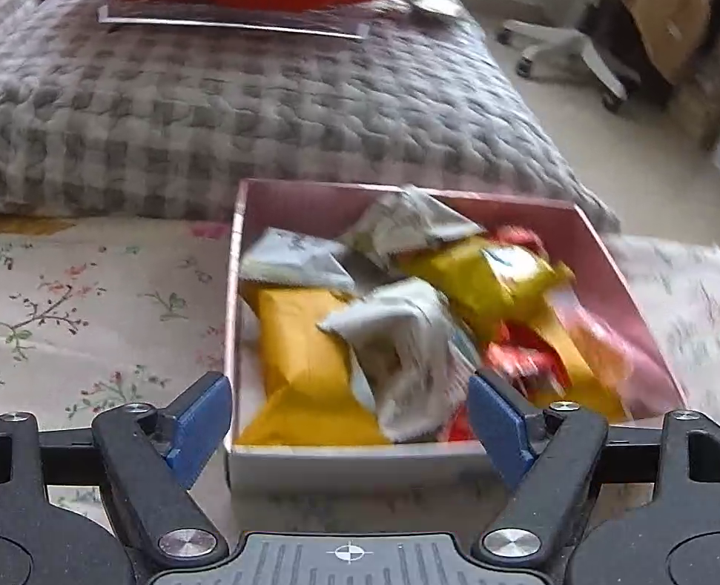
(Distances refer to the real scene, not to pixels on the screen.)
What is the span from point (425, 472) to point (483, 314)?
100 millimetres

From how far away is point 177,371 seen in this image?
0.289 meters

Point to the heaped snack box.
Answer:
[247,211]

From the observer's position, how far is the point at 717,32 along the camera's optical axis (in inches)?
56.01

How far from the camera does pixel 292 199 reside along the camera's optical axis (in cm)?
35.8

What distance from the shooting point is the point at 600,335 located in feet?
0.978

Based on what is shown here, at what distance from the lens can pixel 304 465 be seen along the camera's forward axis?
0.750 feet

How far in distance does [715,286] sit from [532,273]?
0.923 ft

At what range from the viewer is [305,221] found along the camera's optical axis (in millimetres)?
368

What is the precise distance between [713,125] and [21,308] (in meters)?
1.963

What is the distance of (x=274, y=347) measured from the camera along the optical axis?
0.876 ft

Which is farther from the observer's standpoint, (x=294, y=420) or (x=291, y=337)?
(x=291, y=337)

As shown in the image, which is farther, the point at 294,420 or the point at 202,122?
the point at 202,122

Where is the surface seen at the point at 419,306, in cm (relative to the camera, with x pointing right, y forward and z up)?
(2.8, 26.6, -0.7)

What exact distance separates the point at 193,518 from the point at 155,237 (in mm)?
315

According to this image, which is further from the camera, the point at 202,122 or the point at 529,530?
the point at 202,122

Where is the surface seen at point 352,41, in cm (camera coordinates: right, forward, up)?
(-0.6, 47.4, 23.0)

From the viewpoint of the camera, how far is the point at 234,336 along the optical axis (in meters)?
0.268
